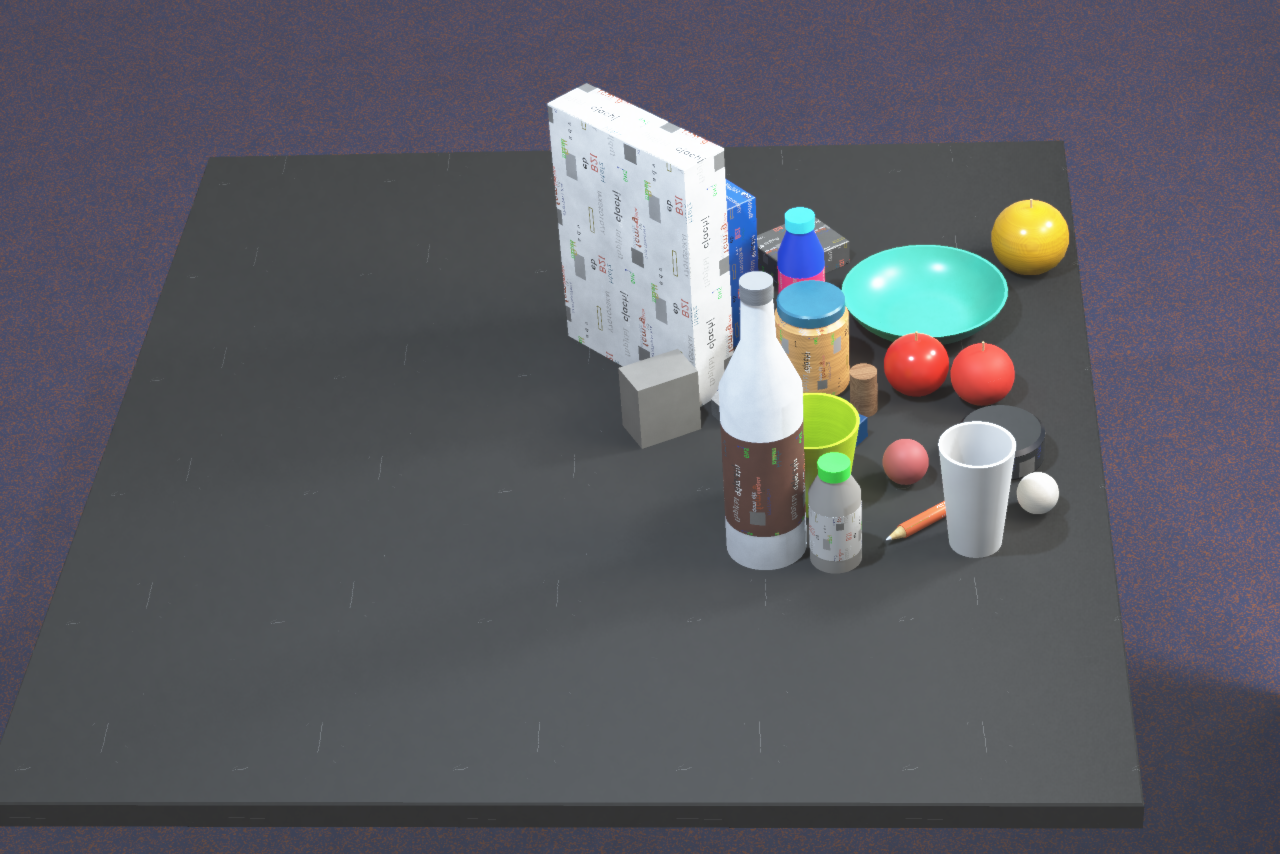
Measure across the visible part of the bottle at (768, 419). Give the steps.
Physical size ≈ 7.4 cm
Opposite edges: (720, 422), (802, 418)
Apparent size = √((802 - 720)² + (422 - 418)²) = 82 px
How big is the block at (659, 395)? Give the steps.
Physical size ≈ 8.3 cm
Opposite edges: (647, 359), (673, 437)
Apparent size = √((673 - 647)² + (437 - 359)²) = 82 px
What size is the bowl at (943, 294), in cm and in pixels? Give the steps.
Physical size ≈ 17.2 cm
Opposite edges: (842, 289), (1006, 298)
Apparent size = √((1006 - 842)² + (298 - 289)²) = 164 px
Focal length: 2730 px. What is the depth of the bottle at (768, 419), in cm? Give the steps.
Depth = focal length · physical size / apparent size = 2730 · 7.4 / 82 = 246.4 cm
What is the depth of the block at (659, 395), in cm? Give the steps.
Depth = focal length · physical size / apparent size = 2730 · 8.3 / 82 = 276.3 cm
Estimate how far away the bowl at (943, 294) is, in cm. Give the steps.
Depth = focal length · physical size / apparent size = 2730 · 17.2 / 164 = 286.3 cm
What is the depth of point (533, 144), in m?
4.923
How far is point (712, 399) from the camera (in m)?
2.747
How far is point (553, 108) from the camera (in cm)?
271.4
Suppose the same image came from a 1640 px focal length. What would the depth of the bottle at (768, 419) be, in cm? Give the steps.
Depth = focal length · physical size / apparent size = 1640 · 7.4 / 82 = 148.0 cm
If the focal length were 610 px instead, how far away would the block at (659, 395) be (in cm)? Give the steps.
Depth = focal length · physical size / apparent size = 610 · 8.3 / 82 = 61.7 cm
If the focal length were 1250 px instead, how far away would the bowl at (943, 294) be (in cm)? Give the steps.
Depth = focal length · physical size / apparent size = 1250 · 17.2 / 164 = 131.1 cm
